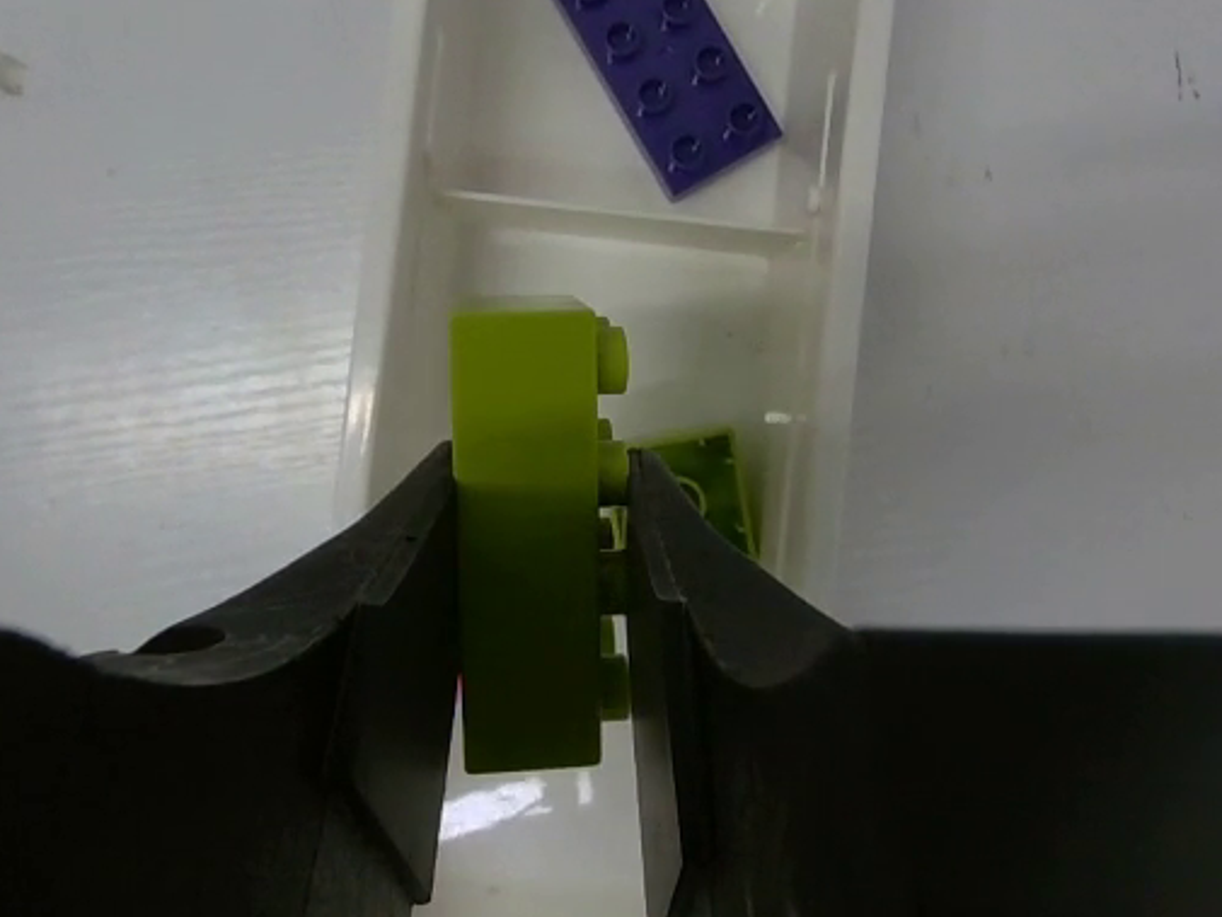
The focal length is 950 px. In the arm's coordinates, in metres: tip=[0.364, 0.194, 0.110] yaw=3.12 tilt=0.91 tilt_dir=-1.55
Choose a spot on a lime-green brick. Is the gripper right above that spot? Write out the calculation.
Lime-green brick: pixel (523, 412)
Spot straight below the gripper: (548, 470)
Gap right in the picture ≈ 0.000 m
Gap up in the picture ≈ 0.010 m
Picture right, in the arm's axes = (cos(yaw), sin(yaw)) = (cos(3.12), sin(3.12)) = (-1.000, 0.022)
Picture up, in the arm's axes = (-sin(yaw), cos(yaw)) = (-0.022, -1.000)
Move = gap right * picture right + gap up * picture up = 0.000 * (-1.000, 0.022) + 0.010 * (-0.022, -1.000) = (0.000, -0.010) m
Target = tip + move = (0.364, 0.194) + (0.000, -0.010) = (0.364, 0.184) m
Distance to move = sqrt(0.000^2 + (-0.010)^2) = 0.010 m
Lined up (within 0.02 m)? 0.010 < 0.02, so yes
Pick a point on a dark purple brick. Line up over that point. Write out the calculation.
Dark purple brick: pixel (664, 56)
Spot straight below the gripper: (548, 470)
Gap right in the picture ≈ 0.020 m
Gap up in the picture ≈ 0.094 m
Picture right, in the arm's axes = (cos(yaw), sin(yaw)) = (cos(3.12), sin(3.12)) = (-1.000, 0.022)
Picture up, in the arm's axes = (-sin(yaw), cos(yaw)) = (-0.022, -1.000)
Move = gap right * picture right + gap up * picture up = 0.020 * (-1.000, 0.022) + 0.094 * (-0.022, -1.000) = (-0.022, -0.094) m
Target = tip + move = (0.364, 0.194) + (-0.022, -0.094) = (0.342, 0.100) m
Distance to move = sqrt((-0.022)^2 + (-0.094)^2) = 0.097 m
Lined up before the move (within 0.02 m)? 0.097 >= 0.02, so no
